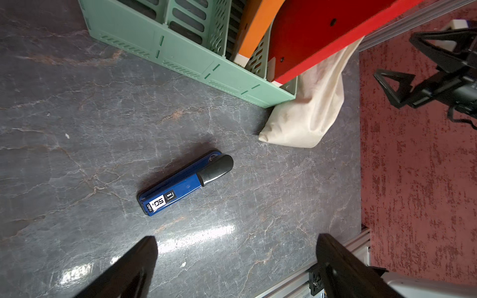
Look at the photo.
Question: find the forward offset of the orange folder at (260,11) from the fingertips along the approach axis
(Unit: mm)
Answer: 159

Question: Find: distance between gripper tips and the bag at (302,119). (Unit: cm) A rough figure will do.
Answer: 29

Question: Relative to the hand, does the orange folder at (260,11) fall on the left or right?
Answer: right

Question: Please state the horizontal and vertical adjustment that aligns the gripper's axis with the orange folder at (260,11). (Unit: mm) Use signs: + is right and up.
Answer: (26, 129)

